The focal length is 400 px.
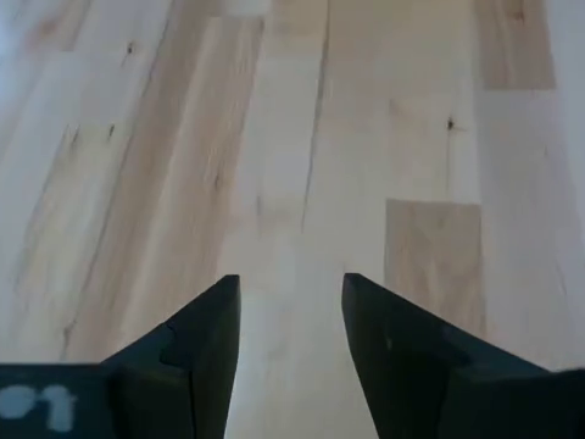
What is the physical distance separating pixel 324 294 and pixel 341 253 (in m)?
0.024

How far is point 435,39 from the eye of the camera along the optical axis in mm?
260

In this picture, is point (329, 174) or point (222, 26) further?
point (222, 26)

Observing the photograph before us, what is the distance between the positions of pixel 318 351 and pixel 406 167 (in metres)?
0.111

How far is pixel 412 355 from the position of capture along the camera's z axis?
0.070 metres

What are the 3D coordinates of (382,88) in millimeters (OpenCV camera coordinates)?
(55, -81, 250)

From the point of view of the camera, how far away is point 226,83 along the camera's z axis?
10.49 inches

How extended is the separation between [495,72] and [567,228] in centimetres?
10.2

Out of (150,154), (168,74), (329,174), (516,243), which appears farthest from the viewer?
(168,74)

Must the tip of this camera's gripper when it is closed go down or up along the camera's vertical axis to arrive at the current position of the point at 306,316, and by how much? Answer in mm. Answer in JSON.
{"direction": "down", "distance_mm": 28}

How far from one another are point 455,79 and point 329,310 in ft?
0.521

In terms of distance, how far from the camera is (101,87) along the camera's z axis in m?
0.280

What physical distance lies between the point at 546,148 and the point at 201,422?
229 mm

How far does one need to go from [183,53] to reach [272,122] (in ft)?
0.319

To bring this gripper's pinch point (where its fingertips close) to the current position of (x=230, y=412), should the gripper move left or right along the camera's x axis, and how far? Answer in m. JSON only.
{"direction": "left", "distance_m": 0.030}

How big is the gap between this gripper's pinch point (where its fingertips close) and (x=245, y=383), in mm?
101

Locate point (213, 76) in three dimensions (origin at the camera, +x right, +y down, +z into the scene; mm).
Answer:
(-55, -99, 270)

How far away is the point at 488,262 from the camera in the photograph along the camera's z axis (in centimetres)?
20.0

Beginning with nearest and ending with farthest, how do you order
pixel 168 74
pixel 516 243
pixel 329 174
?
1. pixel 516 243
2. pixel 329 174
3. pixel 168 74

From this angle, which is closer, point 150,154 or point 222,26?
point 150,154

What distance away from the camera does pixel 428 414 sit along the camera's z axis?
6.6 centimetres

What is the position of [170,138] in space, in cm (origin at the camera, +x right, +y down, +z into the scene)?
(-8.1, -5.3, 25.3)

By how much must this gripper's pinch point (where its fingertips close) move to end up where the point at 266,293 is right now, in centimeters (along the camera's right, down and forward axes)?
(-1.5, 1.8, 9.5)

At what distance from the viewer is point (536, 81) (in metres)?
0.239

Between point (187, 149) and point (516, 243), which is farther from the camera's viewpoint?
point (187, 149)

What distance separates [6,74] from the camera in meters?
0.298

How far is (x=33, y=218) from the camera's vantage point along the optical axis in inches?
9.43
